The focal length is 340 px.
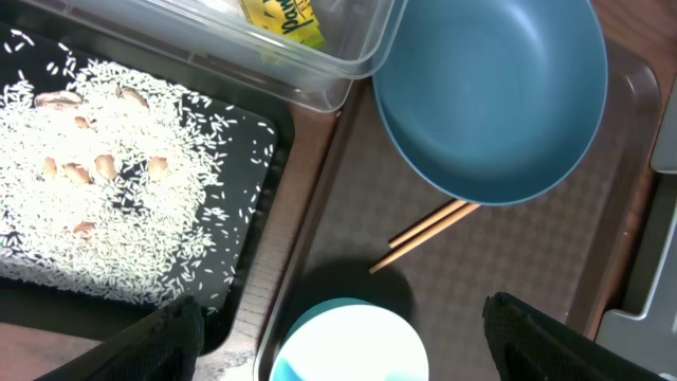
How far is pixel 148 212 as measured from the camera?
256 millimetres

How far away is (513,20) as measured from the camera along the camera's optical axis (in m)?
0.305

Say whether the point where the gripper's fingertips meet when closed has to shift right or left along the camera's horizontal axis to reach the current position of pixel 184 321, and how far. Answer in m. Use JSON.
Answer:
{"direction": "left", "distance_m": 0.038}

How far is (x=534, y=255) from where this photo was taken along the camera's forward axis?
33.3 cm

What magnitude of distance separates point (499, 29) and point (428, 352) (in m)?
0.301

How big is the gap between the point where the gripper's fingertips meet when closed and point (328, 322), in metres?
0.203

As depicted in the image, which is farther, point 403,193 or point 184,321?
point 403,193

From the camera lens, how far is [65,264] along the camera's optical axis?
0.246 m

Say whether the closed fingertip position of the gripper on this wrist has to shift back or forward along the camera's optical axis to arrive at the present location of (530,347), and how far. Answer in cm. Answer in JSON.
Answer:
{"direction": "back", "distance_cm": 2.1}

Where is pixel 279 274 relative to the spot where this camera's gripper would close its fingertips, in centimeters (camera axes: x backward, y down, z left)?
(-18.6, 3.4, 5.0)

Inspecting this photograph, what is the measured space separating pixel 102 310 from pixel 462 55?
35.5 centimetres

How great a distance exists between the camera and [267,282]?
28.0 centimetres

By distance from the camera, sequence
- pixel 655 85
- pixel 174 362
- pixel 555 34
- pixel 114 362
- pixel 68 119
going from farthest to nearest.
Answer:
pixel 655 85
pixel 555 34
pixel 68 119
pixel 174 362
pixel 114 362

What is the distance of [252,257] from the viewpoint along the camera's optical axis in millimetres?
274

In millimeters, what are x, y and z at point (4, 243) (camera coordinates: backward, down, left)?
(-237, 37, 235)

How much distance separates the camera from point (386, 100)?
0.283 meters

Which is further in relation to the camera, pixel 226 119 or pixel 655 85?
pixel 655 85

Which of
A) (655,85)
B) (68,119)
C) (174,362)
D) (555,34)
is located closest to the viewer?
(174,362)

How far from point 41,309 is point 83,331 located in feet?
0.112

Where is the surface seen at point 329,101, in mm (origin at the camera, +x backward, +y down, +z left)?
(-279, -73, 10)

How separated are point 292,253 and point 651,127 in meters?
0.387

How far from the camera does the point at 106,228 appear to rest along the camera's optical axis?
250 mm

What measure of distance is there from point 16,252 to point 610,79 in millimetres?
532

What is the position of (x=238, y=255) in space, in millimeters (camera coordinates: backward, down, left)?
(-274, 51, 82)

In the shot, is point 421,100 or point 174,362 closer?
point 174,362

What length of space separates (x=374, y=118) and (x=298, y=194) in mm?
90

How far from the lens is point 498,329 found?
0.089 m
